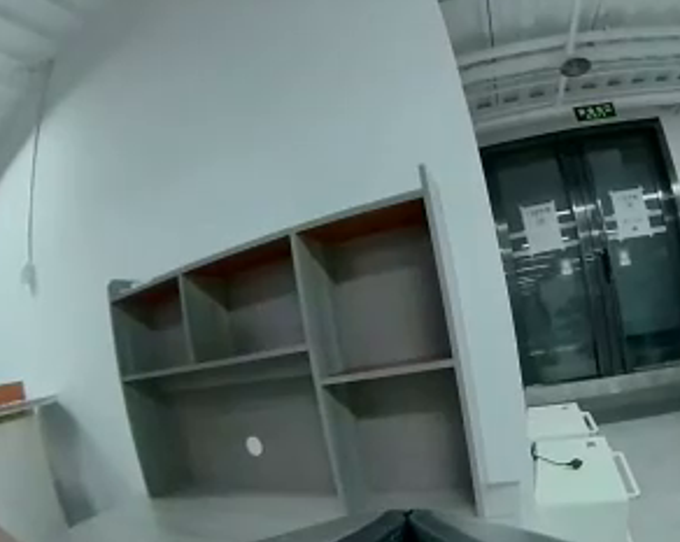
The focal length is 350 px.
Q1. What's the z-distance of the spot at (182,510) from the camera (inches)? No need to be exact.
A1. I'd estimate 27 in.

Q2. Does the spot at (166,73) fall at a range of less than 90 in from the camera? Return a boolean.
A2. true

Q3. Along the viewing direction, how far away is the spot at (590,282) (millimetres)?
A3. The camera is 2727 mm from the spot at (590,282).

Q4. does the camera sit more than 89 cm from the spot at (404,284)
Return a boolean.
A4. false

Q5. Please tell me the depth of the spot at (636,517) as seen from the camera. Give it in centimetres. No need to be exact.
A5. 100 cm, roughly.

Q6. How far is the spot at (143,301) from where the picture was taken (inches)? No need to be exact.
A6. About 36 in.

